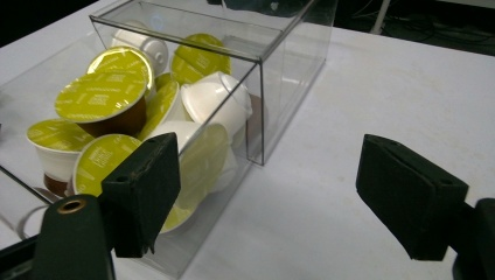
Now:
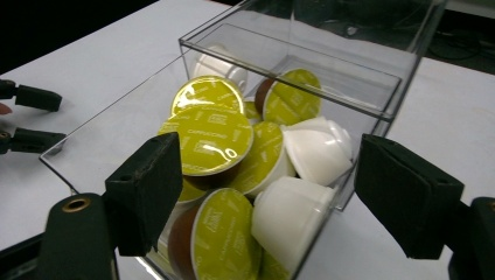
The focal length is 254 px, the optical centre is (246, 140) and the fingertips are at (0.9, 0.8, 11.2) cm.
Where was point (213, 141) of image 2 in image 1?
[107, 95]
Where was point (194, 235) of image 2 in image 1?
[76, 166]
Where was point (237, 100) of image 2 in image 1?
[146, 67]
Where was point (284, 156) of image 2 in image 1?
[180, 106]
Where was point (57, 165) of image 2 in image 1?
out of view
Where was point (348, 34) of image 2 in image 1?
[272, 10]
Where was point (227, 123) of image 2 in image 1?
[123, 80]
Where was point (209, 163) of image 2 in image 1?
[100, 112]
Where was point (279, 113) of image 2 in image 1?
[187, 76]
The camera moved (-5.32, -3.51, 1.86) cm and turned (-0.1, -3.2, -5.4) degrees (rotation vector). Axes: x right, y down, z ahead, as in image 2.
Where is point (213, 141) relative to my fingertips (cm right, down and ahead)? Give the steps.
In image 1: (107, 95)
Lens distortion: small
Without the rotation = (107, 95) rotated by (0.1, 3.2, 5.4) degrees = (130, 84)
Disparity in x = 130 − 213 = -83 px
Pixels from centre = 130 − 246 = -116 px
Depth = (focal length × move right − pixels from centre × move ahead) / disparity = (254 × (-5.32) − (-116) × 1.86) / (-83) = (-1351.28 − (-215.76)) / (-83) = -1135.52 / (-83) = 13.7 cm
Right of the camera = (x − centre x) × depth / focal length = (213 − 246) × 13.7 / 254 = -1.8 cm
Down from the camera = (y − centre y) × depth / focal length = (141 − 140) × 13.7 / 254 = 0.1 cm
Offset = (right, down, depth) − fingertips = (-1.8, 0.1, 13.7) − (0.9, 0.8, 11.2) = (-2.7, -0.7, 2.5) cm
Between the fingers? no
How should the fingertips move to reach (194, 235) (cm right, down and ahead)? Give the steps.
In image 1: (76, 166)
Lens distortion: small
Without the rotation = (76, 166) rotated by (0.1, 3.2, 5.4) degrees = (94, 150)
Disparity in x = 94 − 194 = -100 px
Pixels from centre = 94 − 246 = -152 px
Depth = (focal length × move right − pixels from centre × move ahead) / disparity = (254 × (-5.32) − (-152) × 1.86) / (-100) = (-1351.28 − (-282.72)) / (-100) = -1068.56 / (-100) = 10.7 cm
Right of the camera = (x − centre x) × depth / focal length = (194 − 246) × 10.7 / 254 = -2.2 cm
Down from the camera = (y − centre y) × depth / focal length = (235 − 140) × 10.7 / 254 = 4.0 cm
Offset = (right, down, depth) − fingertips = (-2.2, 4.0, 10.7) − (0.9, 0.8, 11.2) = (-3.1, 3.2, -0.5) cm
Between the fingers? no
